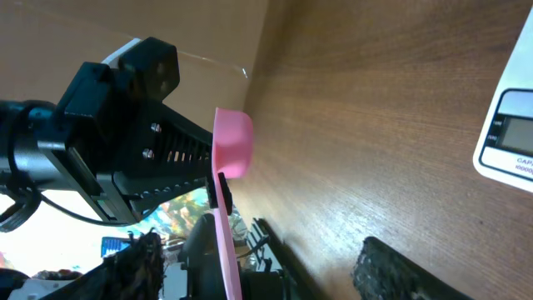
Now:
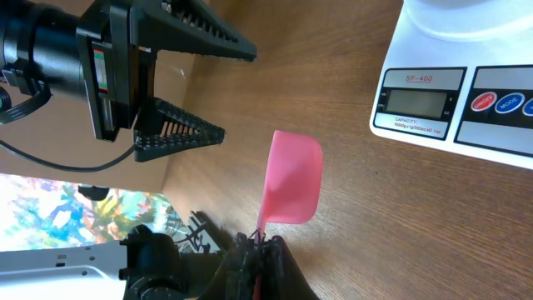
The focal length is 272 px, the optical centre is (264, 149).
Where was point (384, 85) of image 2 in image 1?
[499, 110]
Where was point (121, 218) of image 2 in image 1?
[191, 204]
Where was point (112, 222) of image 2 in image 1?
[184, 207]
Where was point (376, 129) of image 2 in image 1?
[483, 168]
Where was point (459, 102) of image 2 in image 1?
out of view
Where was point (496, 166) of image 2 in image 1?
out of view
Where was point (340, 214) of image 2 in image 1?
[425, 263]
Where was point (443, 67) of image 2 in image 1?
out of view
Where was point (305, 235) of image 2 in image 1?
hidden
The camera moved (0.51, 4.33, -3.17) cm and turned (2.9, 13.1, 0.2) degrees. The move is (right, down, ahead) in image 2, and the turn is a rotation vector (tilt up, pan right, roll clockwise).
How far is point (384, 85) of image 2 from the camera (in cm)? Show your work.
Same point in image 1: (499, 110)
Lens distortion: small
Corrected for the turn = (499, 110) rotated by (-2.9, -13.1, -0.2) degrees = (406, 128)
Shift in y = 128 - 85 = 43 px
Pixels from centre = 128 - 149 = -21 px
Depth = (focal length · move down - pixels from centre · move ahead) / shift = (272 · 4.33 - (-21) · (-3.17)) / 43 = (1177.76 - 66.57) / 43 = 1111.19 / 43 = 25.8 cm
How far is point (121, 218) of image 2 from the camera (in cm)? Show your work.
Same point in image 1: (191, 204)
Lens distortion: small
Corrected for the turn = (191, 204) rotated by (-2.9, -13.1, -0.2) degrees = (117, 225)
Shift in y = 225 - 218 = 7 px, too small to triangulate
Depth ≈ 231.2 cm
